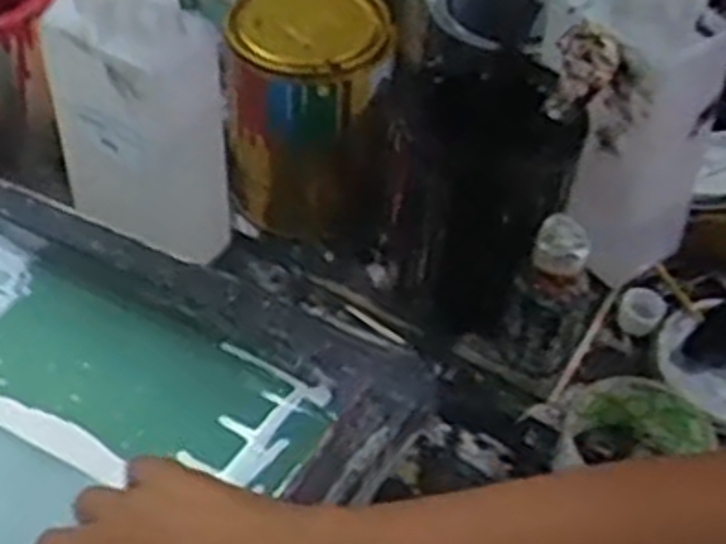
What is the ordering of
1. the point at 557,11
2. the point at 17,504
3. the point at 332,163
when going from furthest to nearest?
the point at 332,163
the point at 557,11
the point at 17,504

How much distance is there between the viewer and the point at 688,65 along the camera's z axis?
0.659 meters

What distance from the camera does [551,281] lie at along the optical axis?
0.674 m

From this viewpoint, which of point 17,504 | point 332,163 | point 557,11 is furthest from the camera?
point 332,163

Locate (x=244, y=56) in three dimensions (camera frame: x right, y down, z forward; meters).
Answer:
(-0.074, -0.134, 0.698)

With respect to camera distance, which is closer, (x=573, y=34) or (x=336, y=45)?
(x=573, y=34)

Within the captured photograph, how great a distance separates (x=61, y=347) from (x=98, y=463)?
0.301ft

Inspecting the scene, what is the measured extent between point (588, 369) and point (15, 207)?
15.82 inches

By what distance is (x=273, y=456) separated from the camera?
2.056ft

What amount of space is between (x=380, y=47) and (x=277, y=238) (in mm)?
161

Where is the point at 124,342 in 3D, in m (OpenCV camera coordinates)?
(-0.146, 0.043, 0.685)

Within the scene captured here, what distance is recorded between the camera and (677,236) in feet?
2.543

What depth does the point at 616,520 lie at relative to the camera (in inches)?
19.04

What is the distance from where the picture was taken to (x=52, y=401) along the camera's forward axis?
0.666m

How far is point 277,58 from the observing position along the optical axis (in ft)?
2.281

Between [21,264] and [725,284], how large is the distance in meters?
0.473

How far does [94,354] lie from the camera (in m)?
0.682

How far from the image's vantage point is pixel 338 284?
30.87 inches

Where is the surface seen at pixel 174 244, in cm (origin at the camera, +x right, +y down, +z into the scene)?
(-13.0, -1.9, 77.3)

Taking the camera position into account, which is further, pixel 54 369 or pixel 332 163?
pixel 332 163

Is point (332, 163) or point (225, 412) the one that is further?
point (332, 163)

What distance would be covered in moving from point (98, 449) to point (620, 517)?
30.1 cm

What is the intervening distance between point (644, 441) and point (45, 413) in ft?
1.195
